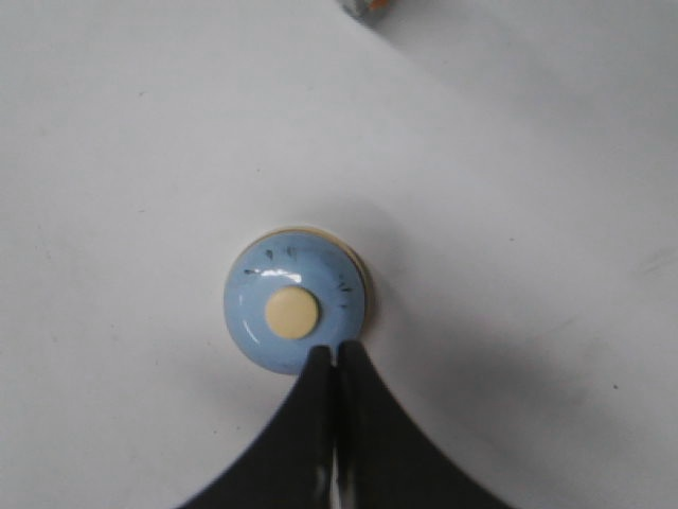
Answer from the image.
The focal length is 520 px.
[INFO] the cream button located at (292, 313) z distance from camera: 196 millimeters.
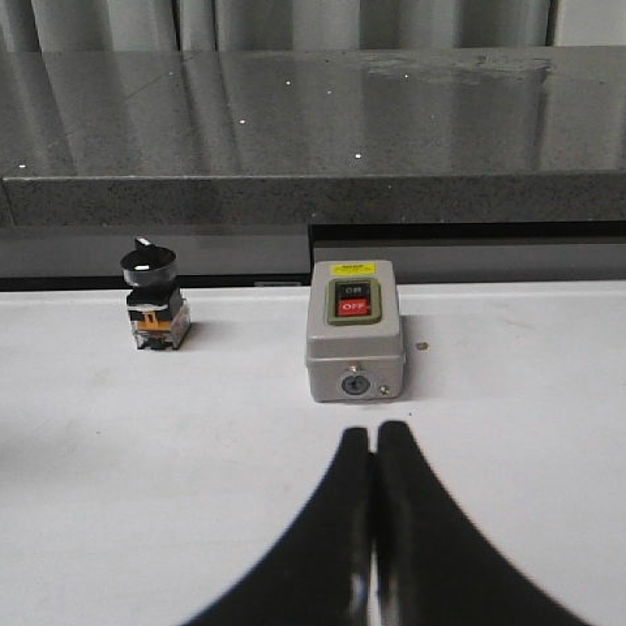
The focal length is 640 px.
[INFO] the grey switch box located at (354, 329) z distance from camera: 375 millimeters.
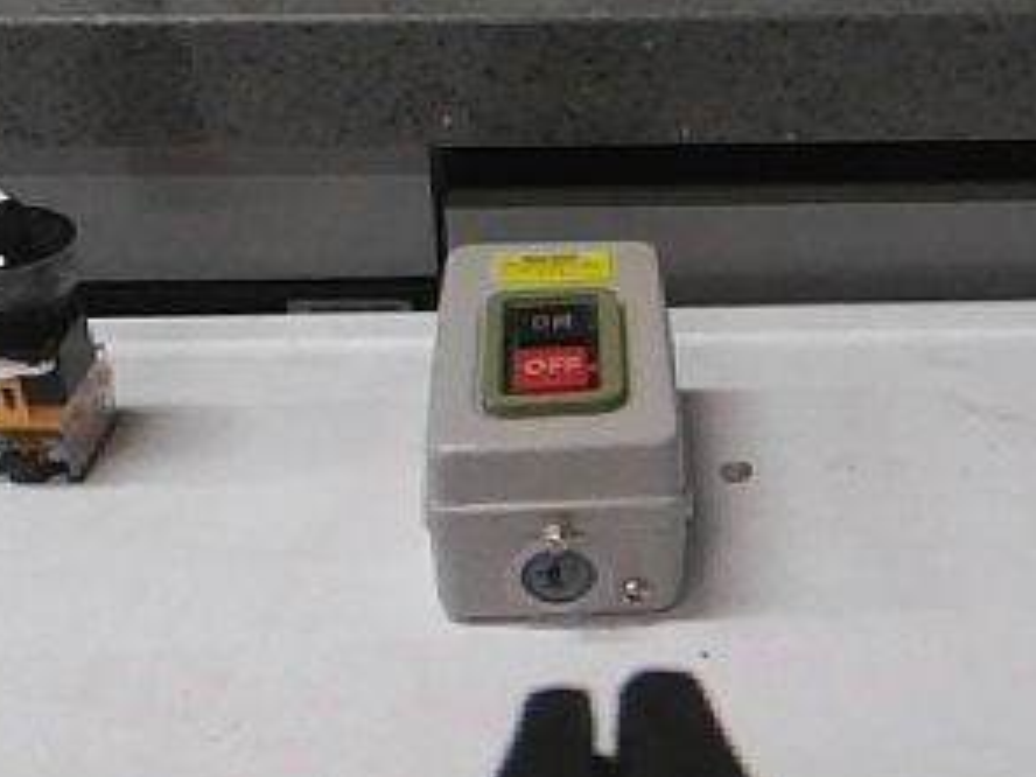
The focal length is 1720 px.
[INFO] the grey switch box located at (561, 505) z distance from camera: 376 millimeters.
